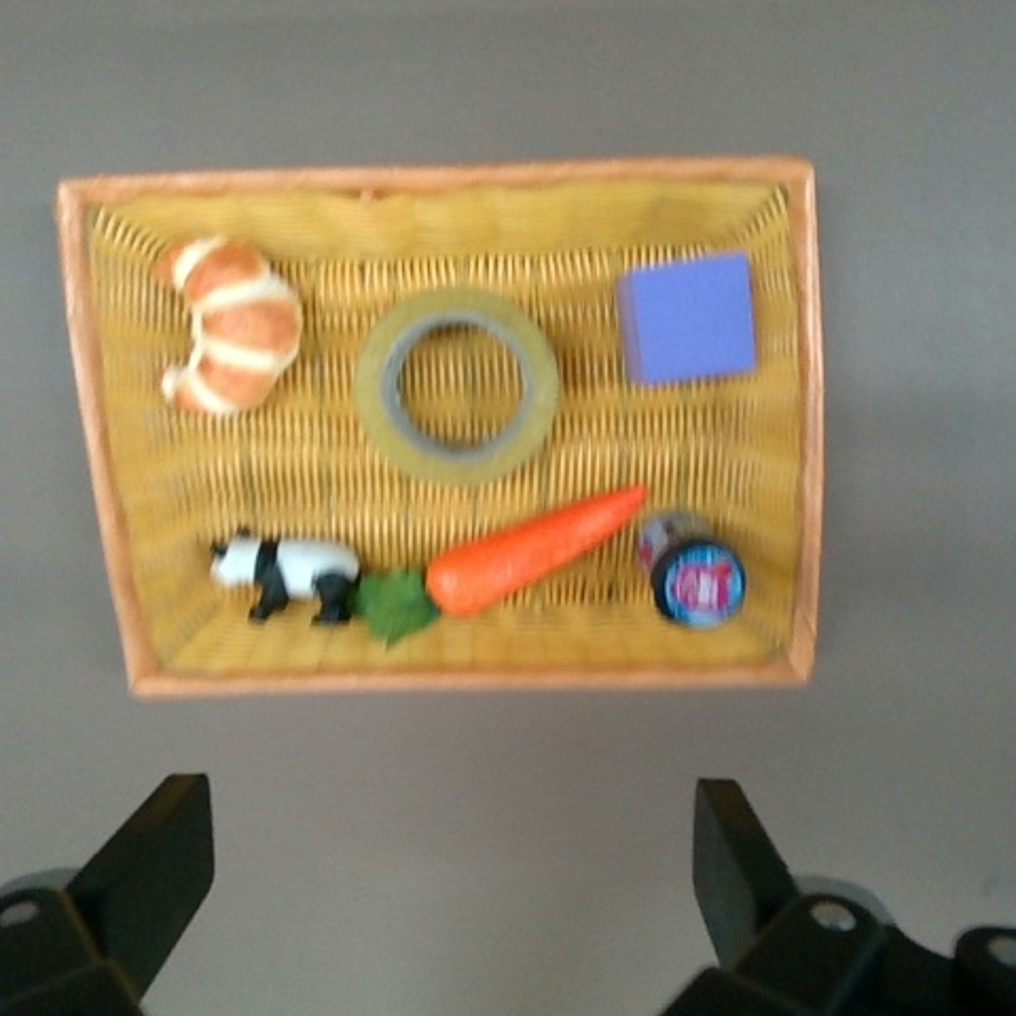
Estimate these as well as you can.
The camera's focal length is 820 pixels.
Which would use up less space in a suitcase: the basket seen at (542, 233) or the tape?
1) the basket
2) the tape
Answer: 2)
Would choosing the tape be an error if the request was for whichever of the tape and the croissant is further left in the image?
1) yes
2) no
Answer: 1)
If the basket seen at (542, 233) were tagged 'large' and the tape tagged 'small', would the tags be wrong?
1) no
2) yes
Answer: 1)
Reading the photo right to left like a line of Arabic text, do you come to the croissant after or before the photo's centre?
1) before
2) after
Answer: 2)
